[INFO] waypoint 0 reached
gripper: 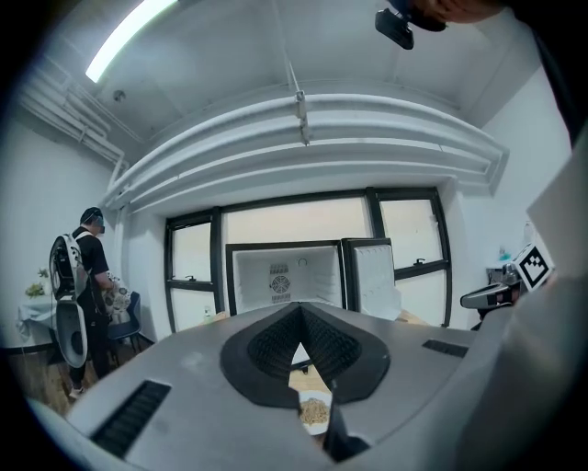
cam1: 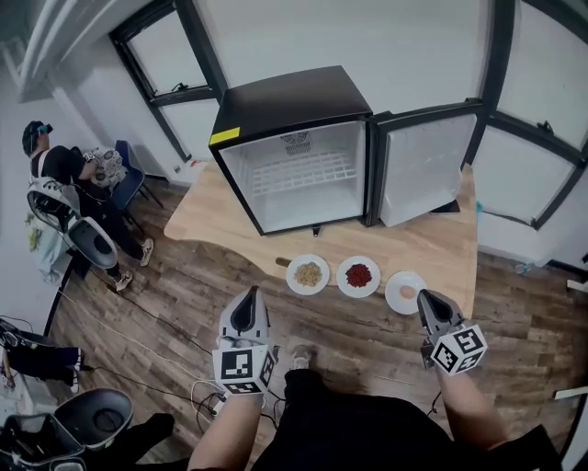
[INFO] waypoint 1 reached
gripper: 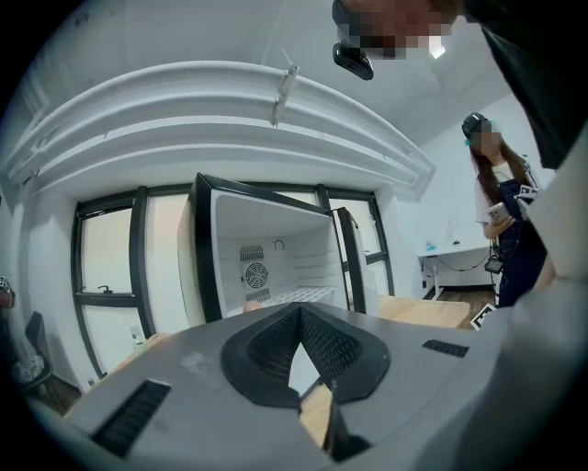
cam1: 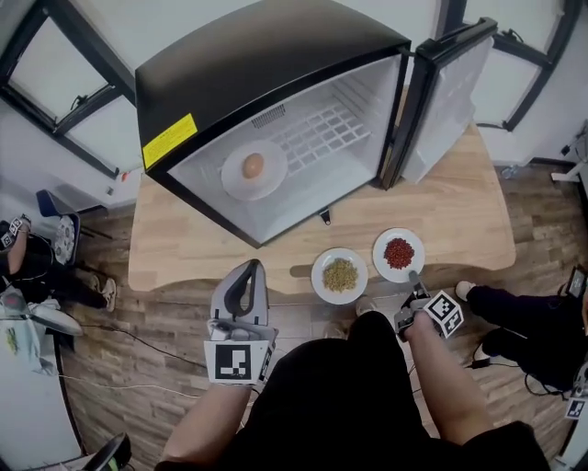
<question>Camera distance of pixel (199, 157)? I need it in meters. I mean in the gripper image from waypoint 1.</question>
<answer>That's 0.74 m.</answer>
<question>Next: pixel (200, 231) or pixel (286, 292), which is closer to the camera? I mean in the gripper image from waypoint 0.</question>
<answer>I'd say pixel (286, 292).</answer>
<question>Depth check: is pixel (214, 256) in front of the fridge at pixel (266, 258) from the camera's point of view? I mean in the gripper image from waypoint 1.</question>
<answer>yes</answer>
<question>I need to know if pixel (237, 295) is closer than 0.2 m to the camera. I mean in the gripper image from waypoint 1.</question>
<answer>no</answer>
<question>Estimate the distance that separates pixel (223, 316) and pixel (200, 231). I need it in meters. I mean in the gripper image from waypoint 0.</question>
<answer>About 1.03 m, straight-line.</answer>
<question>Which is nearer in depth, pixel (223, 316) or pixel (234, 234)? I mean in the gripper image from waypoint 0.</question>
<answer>Pixel (223, 316), it seems.</answer>
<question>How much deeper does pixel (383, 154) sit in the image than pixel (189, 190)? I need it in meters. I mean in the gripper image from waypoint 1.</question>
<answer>Pixel (383, 154) is 0.32 m farther back.</answer>
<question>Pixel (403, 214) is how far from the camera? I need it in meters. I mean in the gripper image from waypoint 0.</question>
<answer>1.22 m, roughly.</answer>
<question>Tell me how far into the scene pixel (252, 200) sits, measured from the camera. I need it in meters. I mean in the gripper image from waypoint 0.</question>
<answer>That's 1.37 m.</answer>
